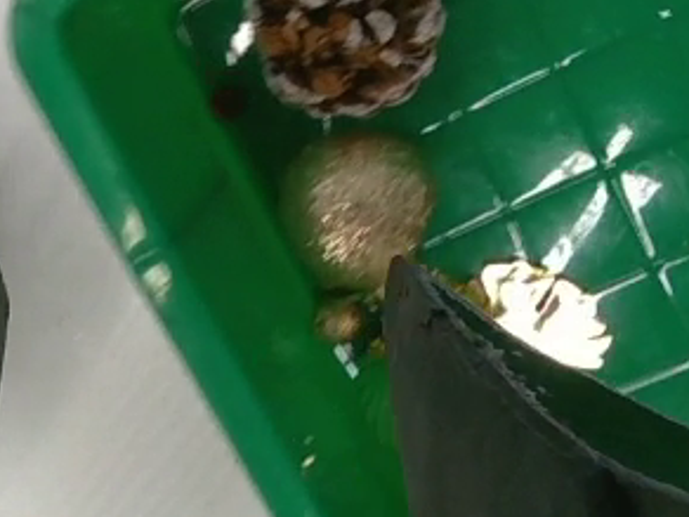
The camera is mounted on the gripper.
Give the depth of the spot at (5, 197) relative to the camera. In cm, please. Looks like 24.7 centimeters.
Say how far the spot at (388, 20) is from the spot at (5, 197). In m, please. Estimated: 0.122 meters.
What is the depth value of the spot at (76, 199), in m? Estimated at 0.246 meters.
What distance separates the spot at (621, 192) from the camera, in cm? I'd estimate 23.4 centimeters.
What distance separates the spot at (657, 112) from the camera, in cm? Maybe 22.7 centimeters.
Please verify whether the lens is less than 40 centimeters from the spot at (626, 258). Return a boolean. True
